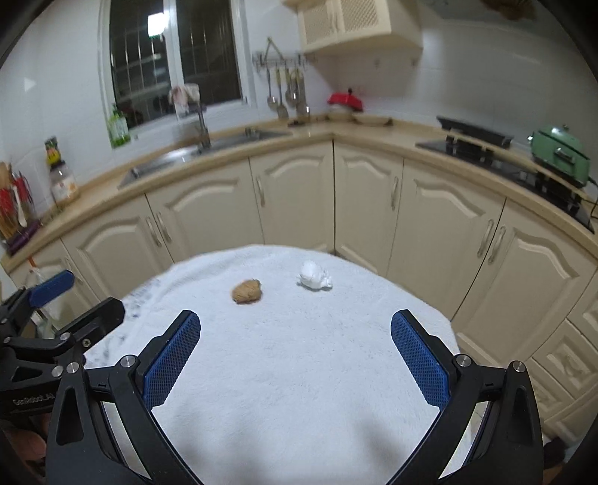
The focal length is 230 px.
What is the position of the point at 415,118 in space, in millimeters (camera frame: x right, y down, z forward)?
(740, -779, 1108)

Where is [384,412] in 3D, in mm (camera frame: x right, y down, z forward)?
(93, 173, 178)

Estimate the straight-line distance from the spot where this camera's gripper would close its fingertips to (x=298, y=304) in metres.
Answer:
0.20

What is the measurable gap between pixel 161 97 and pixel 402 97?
4.948ft

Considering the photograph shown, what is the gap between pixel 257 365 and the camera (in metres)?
0.25

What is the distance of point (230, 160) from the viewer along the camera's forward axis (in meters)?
0.84

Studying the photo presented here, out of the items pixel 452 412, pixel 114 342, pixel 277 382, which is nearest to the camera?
pixel 452 412

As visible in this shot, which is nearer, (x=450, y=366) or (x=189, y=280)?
(x=450, y=366)

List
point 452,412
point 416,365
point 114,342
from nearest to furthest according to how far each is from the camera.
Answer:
point 452,412, point 416,365, point 114,342

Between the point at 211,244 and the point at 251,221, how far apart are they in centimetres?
20.4

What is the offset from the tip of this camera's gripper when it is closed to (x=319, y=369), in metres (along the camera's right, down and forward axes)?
(0.028, 0.105, 0.105)

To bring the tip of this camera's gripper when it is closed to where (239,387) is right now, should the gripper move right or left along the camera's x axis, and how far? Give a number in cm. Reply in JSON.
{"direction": "left", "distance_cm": 6.4}

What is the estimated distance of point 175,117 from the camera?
1136 millimetres

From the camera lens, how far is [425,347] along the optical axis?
75 mm

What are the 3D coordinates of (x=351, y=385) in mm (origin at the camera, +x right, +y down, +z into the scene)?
(63, 153, 213)

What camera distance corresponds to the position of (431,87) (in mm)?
908

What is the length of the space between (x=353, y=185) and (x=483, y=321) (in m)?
0.86

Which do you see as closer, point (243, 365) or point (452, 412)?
point (452, 412)

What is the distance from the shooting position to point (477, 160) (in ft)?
1.96

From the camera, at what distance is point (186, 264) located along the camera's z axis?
1.341ft

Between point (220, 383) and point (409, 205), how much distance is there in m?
0.87

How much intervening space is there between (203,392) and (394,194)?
91.9 cm

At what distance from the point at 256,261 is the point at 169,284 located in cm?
16.6

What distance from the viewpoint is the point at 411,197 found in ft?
2.62

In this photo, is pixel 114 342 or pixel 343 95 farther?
pixel 343 95

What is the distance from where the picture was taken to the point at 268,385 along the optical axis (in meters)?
0.22

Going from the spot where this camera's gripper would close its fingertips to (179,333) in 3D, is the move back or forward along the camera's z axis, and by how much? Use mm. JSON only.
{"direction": "back", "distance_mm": 42}
